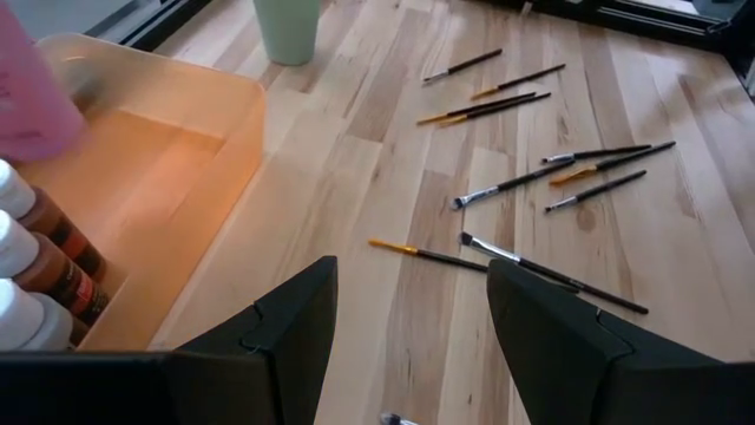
> how much further forward from the jaw tips to the tall pink bottle at (40, 116)
Around 5.9 in forward.
> Move the jaws to point at the tall pink bottle at (40, 116): how far each way?
The move is 8.9 in left and 1.3 in up.
> How much approach distance remains between the fingertips and the small brown paint bottle at (27, 204)?
Around 3.4 in to go.
> sideways move needed to align with the small brown paint bottle at (27, 204)?
Looks like 7.5 in left.
